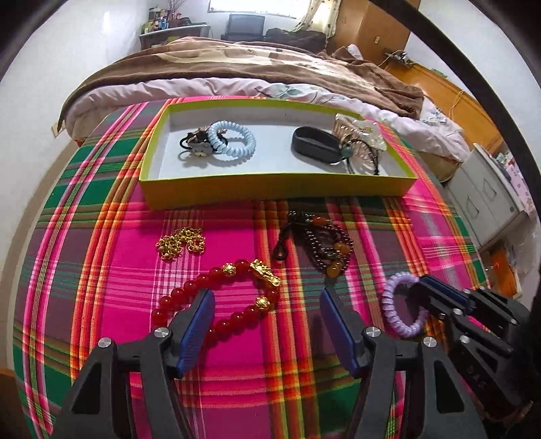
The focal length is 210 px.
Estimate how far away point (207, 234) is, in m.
0.15
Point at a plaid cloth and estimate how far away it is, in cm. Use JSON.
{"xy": [94, 276], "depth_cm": 11.4}
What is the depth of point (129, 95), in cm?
40.8
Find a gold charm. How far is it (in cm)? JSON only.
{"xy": [262, 270], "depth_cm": 13.3}
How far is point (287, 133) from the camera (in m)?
0.24
